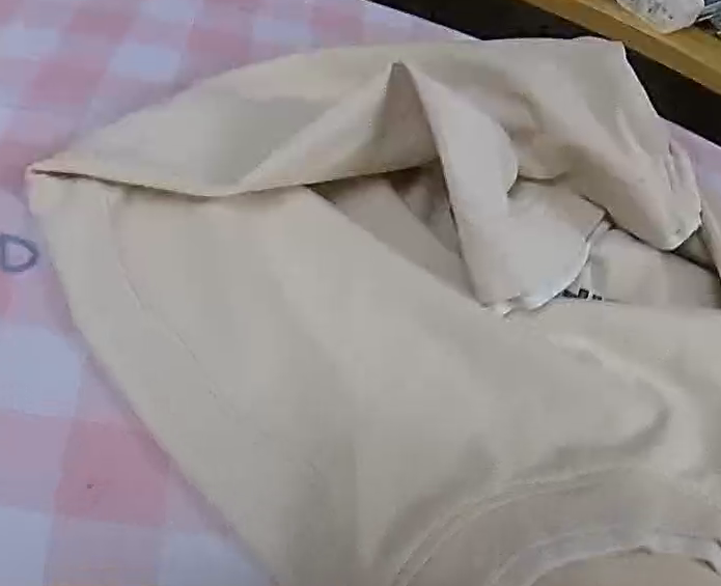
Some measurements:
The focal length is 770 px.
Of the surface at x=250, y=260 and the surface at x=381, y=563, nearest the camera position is the surface at x=381, y=563.
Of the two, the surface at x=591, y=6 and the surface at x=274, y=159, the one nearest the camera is the surface at x=274, y=159.
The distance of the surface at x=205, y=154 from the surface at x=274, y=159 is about 2.5 centimeters.
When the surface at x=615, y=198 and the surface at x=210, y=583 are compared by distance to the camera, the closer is the surface at x=210, y=583.
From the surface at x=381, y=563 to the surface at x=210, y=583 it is 4.1 centimeters.
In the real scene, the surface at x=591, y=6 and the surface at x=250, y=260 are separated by 29.7 centimeters, point to point.
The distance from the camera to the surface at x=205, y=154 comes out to 24.7 centimeters.
